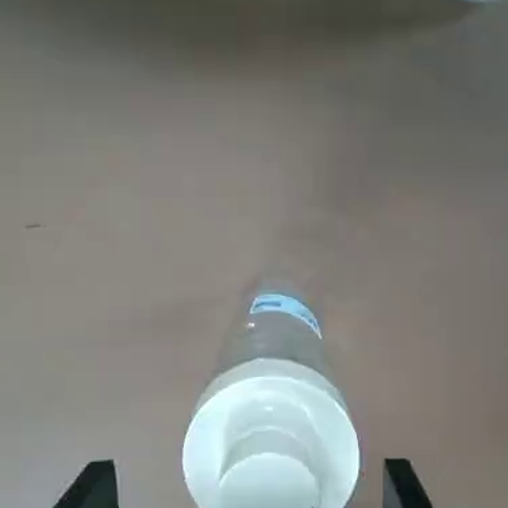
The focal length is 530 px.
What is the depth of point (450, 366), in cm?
39.7
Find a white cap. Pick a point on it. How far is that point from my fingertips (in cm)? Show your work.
Where the fingertips would meet: pixel (254, 470), depth ≈ 15.6 cm
White cap: pixel (270, 454), depth ≈ 13.6 cm
Forward = object depth − fingertip depth = 13.6 − 15.6 = -2.0 cm
Right of the fingertips ≈ 0.5 cm
Down from the fingertips ≈ -1.1 cm
Total distance = √(forward² + right² + down²) = √((-2.0)² + 0.5² + (-1.1)²) = 2.3 cm
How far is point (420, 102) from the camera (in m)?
0.367
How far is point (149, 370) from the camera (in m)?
0.395
